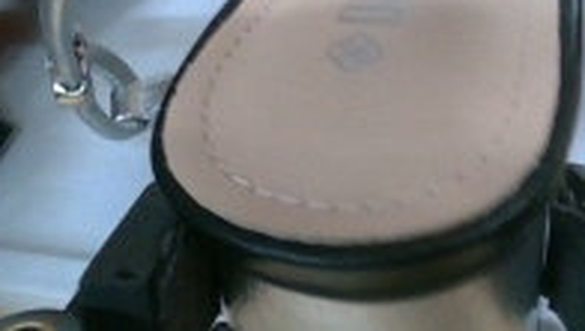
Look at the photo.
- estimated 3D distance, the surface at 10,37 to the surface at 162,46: 53 mm
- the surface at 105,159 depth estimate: 159 mm
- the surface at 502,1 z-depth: 89 mm
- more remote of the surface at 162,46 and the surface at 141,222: the surface at 162,46
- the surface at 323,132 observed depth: 80 mm
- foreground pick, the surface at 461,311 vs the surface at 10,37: the surface at 461,311
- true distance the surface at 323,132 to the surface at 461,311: 27 mm
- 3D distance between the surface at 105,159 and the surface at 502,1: 104 mm
